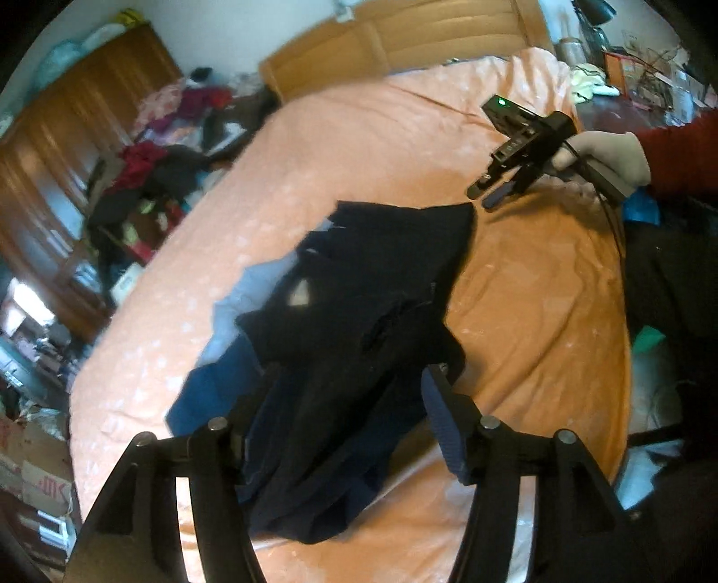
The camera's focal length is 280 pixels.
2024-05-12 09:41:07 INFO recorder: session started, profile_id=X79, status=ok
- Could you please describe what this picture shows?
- A bedroom seen from a gripper's camera, with dark and blue clothes piled on an orange-covered bed, a gloved hand holding a black device at the right, and a heap of clothing near a wooden wardrobe.
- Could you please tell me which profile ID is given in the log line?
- X79
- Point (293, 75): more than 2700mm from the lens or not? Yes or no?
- no
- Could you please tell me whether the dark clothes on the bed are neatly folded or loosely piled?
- Loosely piled
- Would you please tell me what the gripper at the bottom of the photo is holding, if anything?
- The gripper's jaws are open and do not appear to be holding anything.
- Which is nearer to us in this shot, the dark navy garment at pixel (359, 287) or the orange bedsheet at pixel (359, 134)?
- the dark navy garment
